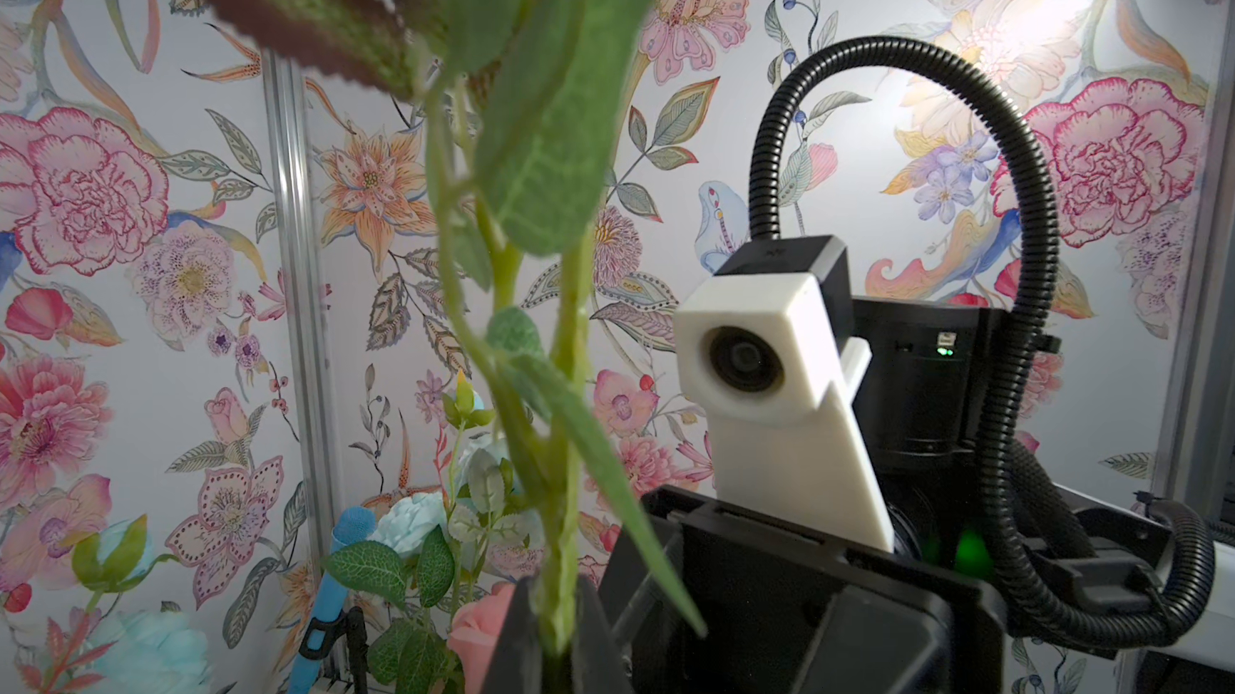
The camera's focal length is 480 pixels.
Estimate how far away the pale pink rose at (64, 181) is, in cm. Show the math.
Real size ≈ 14.0 cm
Edge pixels: (61, 264), (68, 107)
Apparent size = √((68 - 61)² + (264 - 107)²) = 157 px
Distance from the camera = focal length · real size / apparent size = 480 · 14.0 / 157 = 42.8 cm
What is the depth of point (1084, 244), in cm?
48.2
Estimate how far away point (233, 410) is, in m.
0.626
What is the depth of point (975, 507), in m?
0.165
